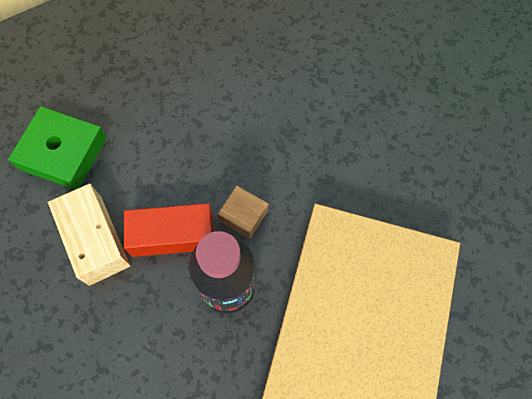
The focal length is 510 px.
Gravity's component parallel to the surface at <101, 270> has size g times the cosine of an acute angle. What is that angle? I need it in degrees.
roughly 1°
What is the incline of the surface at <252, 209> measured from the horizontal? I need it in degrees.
roughly 0°
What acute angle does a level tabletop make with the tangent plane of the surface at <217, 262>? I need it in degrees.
roughly 0°
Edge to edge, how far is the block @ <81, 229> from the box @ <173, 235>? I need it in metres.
roughly 0.004 m
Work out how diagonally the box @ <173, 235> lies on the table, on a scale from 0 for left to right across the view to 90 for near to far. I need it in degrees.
roughly 5°
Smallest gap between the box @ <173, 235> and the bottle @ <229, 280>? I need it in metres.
roughly 0.012 m
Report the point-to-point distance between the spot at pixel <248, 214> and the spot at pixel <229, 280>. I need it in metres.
roughly 0.110 m
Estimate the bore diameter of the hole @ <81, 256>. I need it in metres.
roughly 0.005 m
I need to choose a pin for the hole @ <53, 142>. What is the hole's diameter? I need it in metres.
roughly 0.014 m
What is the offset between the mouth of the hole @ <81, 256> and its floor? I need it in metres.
roughly 0.008 m
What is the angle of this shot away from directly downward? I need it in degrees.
roughly 21°
